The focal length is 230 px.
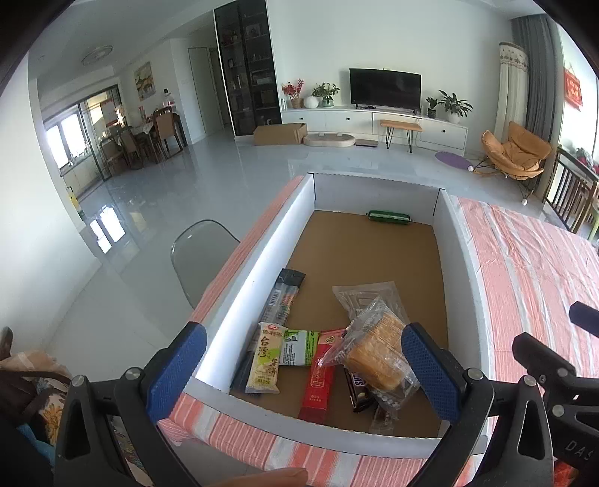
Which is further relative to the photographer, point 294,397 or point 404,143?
point 404,143

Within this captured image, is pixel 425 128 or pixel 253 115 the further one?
pixel 253 115

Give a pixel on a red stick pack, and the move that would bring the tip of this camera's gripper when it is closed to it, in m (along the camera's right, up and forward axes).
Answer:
[318, 386], offset (0.020, -0.119, 0.112)

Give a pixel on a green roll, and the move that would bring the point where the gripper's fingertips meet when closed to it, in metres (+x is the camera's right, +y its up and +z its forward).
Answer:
[389, 216], offset (0.190, 0.122, 0.340)

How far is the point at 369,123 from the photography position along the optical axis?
234.8cm

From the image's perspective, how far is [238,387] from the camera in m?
0.263

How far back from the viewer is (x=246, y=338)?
0.976ft

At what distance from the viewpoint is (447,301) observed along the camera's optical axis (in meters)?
0.316

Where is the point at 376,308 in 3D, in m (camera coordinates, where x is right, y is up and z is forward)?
(0.088, -0.061, 0.260)

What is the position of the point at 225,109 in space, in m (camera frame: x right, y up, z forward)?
(-1.496, 2.875, 3.659)

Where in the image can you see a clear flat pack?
(369, 296)

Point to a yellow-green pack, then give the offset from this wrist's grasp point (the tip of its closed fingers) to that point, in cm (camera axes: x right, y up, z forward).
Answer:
(267,358), offset (-4.5, -9.5, 14.1)

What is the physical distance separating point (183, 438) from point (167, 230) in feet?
6.008

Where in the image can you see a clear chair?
(200, 255)

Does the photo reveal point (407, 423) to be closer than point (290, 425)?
No

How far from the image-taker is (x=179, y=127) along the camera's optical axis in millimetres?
3207

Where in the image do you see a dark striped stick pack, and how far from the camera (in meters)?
(286, 296), 0.357 meters

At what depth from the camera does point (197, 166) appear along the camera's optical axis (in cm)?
263.2

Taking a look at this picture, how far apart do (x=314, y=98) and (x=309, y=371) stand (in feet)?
9.931

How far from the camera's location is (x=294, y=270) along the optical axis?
1.298 feet

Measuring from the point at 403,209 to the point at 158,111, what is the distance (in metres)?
4.017

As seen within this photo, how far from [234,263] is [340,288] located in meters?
0.203

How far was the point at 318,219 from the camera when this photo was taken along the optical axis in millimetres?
513
